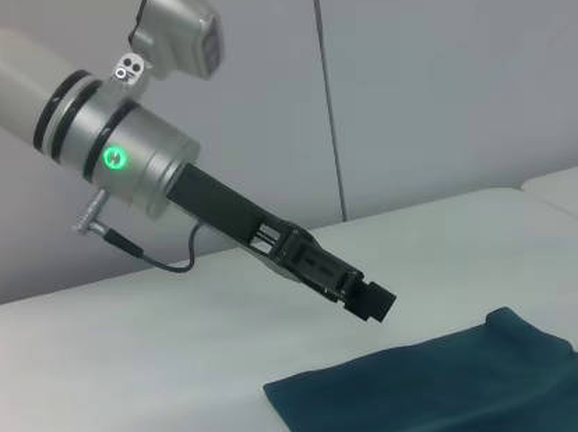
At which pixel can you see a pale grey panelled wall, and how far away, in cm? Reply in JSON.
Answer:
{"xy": [493, 49], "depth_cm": 85.6}

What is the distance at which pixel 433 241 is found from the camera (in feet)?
2.520

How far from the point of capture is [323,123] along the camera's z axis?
33.37 inches

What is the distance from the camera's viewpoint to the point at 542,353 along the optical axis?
1.784 feet

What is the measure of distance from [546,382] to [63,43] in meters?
0.512

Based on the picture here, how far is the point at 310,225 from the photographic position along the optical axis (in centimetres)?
87.8

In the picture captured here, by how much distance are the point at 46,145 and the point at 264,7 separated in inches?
14.60

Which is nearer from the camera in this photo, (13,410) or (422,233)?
(13,410)

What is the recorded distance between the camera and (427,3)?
2.714 ft

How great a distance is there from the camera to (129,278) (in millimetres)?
804

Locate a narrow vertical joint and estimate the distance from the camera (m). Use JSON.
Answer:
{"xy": [327, 88], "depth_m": 0.838}

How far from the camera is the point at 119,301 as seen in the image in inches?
29.53

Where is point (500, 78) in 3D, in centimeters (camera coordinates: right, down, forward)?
(21.6, -14.0, 86.8)

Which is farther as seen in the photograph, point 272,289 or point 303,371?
point 272,289

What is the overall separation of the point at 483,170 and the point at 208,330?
0.383 meters

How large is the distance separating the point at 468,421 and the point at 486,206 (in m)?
0.391

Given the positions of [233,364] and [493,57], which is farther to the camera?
[493,57]

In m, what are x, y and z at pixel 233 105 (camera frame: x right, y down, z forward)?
(-0.053, -0.106, 0.823)

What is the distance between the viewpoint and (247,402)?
55.3 centimetres
